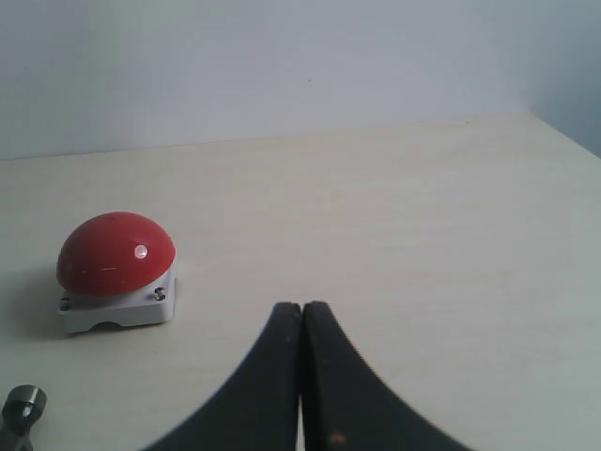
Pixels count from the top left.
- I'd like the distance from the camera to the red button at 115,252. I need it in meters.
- 0.356 meters
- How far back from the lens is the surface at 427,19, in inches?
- 24.8 inches
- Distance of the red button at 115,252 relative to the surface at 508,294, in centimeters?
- 32.4 centimeters
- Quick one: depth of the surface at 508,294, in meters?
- 0.398 meters
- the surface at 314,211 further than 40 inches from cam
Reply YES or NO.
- NO
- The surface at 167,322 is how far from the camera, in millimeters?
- 383 millimeters
